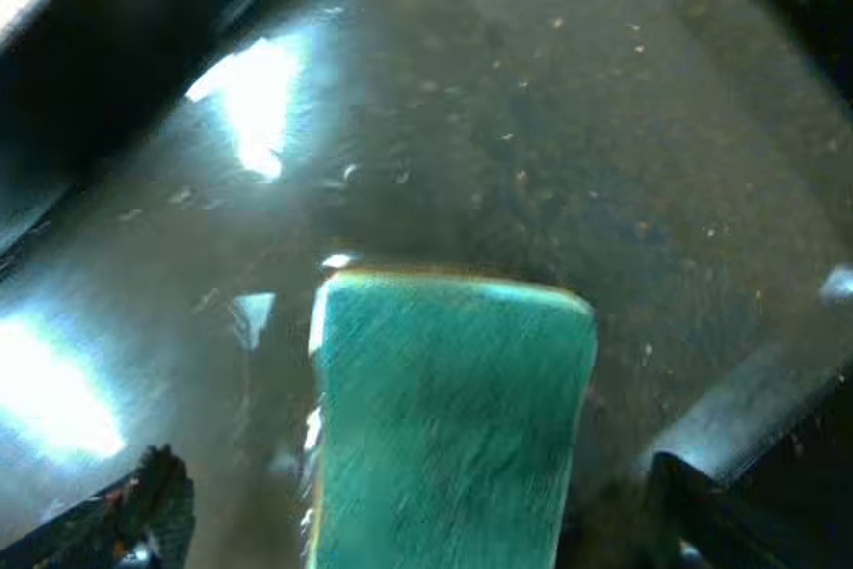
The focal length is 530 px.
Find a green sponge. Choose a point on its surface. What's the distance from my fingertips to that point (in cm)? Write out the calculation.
Where the fingertips would meet: pixel (412, 483), depth ≈ 9.5 cm
Green sponge: pixel (450, 427), depth ≈ 10.5 cm
Ahead = object depth − fingertip depth = 10.5 − 9.5 = 1.0 cm
Right of the fingertips ≈ 0.7 cm
Down from the fingertips ≈ -0.8 cm
Total distance = √(ahead² + right² + down²) = √(1.0² + 0.7² + (-0.8)²) = 1.5 cm
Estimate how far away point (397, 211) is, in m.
0.128
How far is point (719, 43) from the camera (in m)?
0.127
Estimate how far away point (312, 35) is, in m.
0.120
